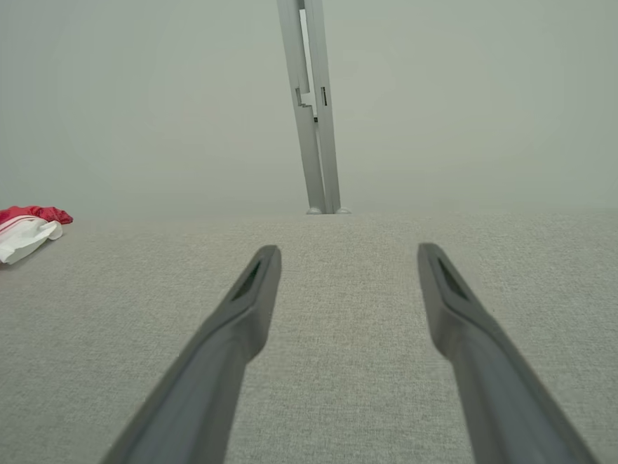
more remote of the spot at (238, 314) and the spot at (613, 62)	the spot at (613, 62)
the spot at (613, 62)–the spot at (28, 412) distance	894 mm
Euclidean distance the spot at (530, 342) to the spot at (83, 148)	983 mm
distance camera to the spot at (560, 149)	629 mm
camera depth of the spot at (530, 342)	238 mm
